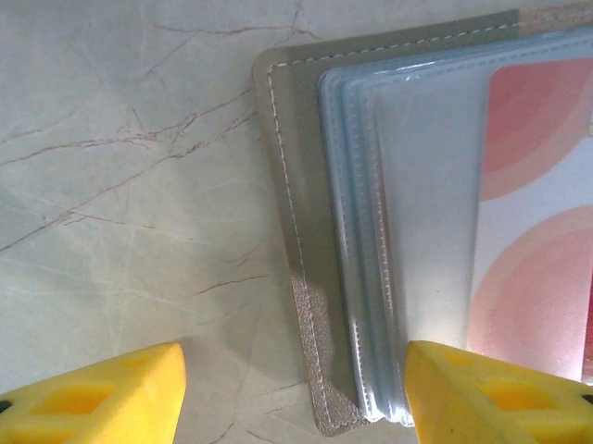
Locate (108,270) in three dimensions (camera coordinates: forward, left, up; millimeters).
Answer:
(89, 45, -12)

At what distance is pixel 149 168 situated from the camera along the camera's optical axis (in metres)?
0.082

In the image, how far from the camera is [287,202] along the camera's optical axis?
0.289 ft

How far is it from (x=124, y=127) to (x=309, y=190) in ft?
0.142

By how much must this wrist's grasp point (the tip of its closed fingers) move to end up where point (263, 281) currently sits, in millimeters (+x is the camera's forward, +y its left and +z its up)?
(2, 8, 20)

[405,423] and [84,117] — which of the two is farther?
[405,423]

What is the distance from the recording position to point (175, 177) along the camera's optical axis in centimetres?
8.3

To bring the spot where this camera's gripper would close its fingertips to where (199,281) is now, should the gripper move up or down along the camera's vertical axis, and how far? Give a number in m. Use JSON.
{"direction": "up", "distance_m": 0.020}

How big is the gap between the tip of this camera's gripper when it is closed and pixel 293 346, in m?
0.009

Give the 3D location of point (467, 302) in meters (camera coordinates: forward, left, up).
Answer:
(0.094, -0.046, -0.021)

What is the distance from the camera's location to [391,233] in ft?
0.284

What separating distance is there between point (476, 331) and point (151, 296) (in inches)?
3.38

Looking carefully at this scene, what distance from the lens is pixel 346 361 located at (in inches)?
4.05

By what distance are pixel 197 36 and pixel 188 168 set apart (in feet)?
0.091

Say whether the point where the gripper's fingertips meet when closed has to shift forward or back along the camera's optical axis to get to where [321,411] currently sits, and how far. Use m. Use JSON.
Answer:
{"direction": "forward", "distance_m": 0.018}

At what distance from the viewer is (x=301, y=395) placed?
0.108m

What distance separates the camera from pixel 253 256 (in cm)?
9.2

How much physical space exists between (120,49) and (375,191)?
62 mm

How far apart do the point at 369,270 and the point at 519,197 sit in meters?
0.040

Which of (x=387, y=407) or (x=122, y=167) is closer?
(x=122, y=167)

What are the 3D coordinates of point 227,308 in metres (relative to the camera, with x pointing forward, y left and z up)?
(0.096, 0.017, -0.023)

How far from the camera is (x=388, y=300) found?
0.304ft

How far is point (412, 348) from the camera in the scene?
0.087m

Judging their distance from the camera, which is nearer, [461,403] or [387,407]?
[461,403]

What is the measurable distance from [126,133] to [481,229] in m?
0.086
